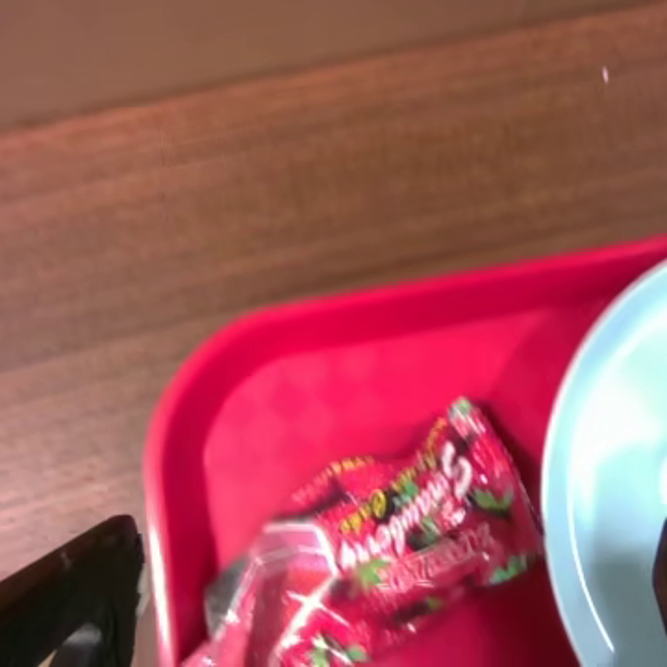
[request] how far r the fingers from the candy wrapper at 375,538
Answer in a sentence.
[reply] The candy wrapper at 375,538 lies roughly 3.5 in from the fingertips.
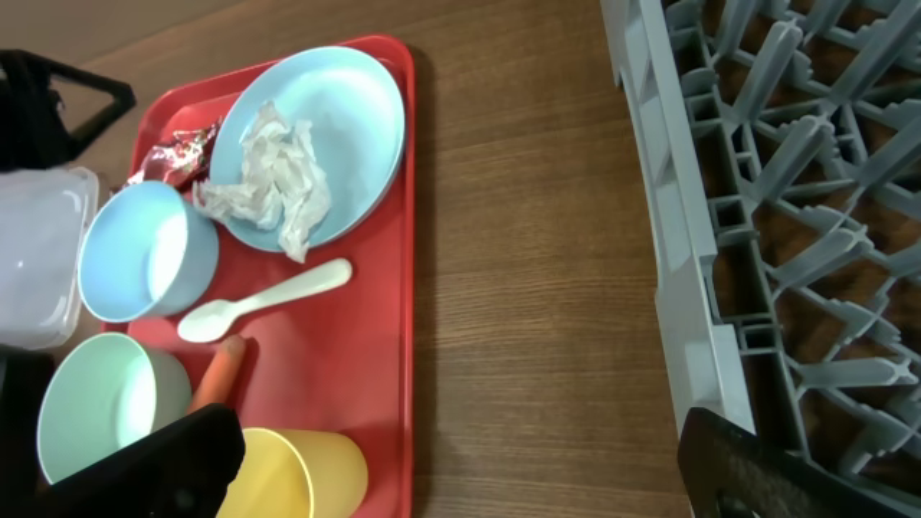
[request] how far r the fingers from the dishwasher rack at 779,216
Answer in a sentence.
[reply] The dishwasher rack at 779,216 lies roughly 10.7 in from the fingertips.
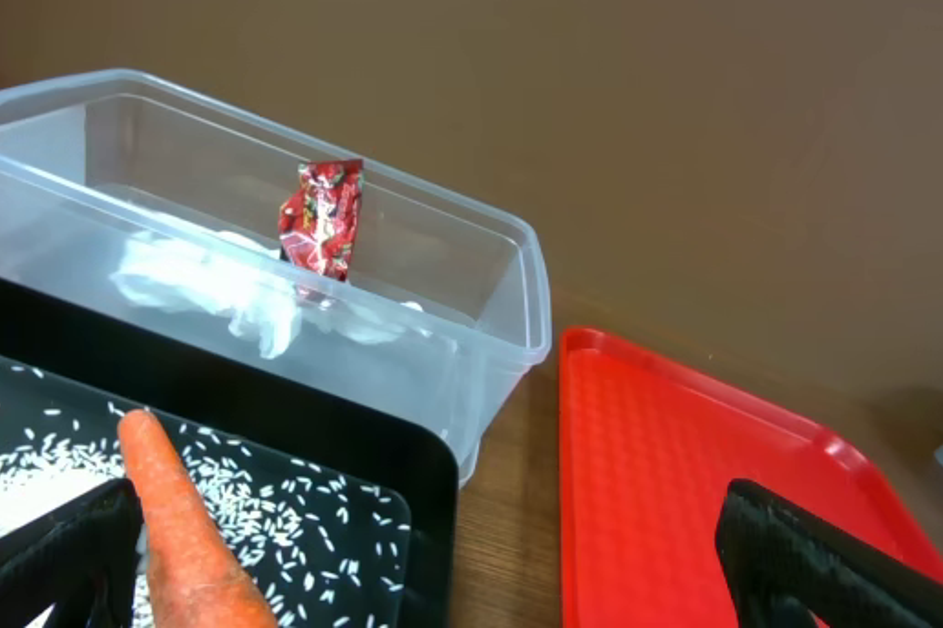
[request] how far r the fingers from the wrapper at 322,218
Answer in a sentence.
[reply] The wrapper at 322,218 lies roughly 13.3 in from the fingertips.
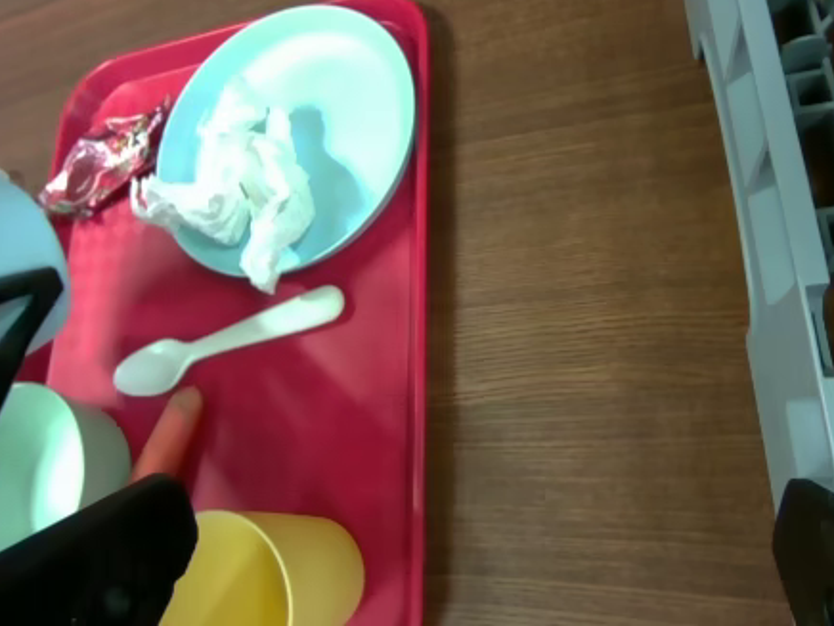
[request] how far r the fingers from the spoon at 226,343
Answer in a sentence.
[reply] The spoon at 226,343 lies roughly 12.3 in from the fingertips.
